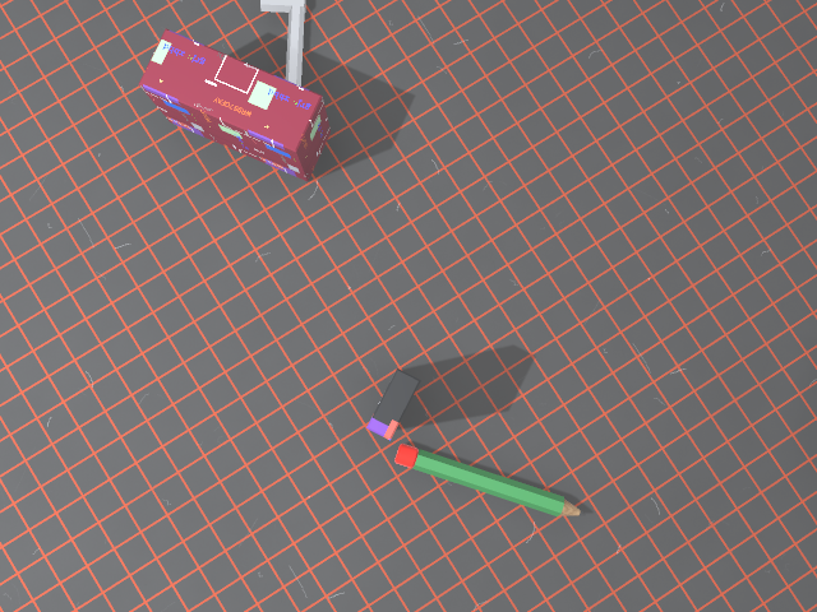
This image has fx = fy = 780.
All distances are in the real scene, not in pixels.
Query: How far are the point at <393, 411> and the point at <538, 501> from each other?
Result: 11 centimeters
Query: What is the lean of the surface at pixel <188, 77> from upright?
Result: 90°
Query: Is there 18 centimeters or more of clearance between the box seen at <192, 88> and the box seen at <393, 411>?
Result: No
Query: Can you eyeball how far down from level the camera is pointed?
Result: 84°
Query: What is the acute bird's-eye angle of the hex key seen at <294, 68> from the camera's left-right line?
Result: 88°
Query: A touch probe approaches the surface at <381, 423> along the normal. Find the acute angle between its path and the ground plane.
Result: 89°
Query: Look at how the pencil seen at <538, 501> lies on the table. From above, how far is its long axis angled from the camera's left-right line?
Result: 18°
